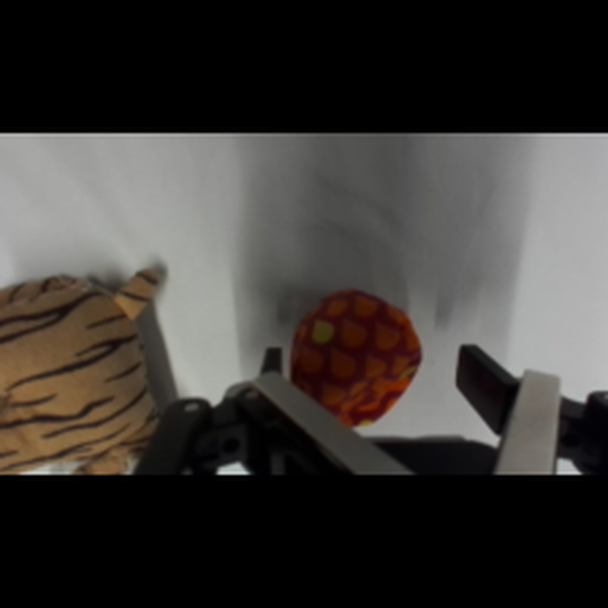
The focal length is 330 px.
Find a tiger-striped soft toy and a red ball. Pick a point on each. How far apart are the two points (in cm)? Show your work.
Tiger-striped soft toy: pixel (69, 367), depth ≈ 13.0 cm
Red ball: pixel (356, 356), depth ≈ 12.9 cm
Difference across the image ≈ 11.4 cm
Depth difference = 13.0 − 12.9 = 0.1 cm
Straight-line distance = √(difference across the image² + depth difference²) = √(11.4² + 0.1²) = 11.4 cm
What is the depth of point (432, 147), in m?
0.15
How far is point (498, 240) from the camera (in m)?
0.17
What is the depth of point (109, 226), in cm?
16.3
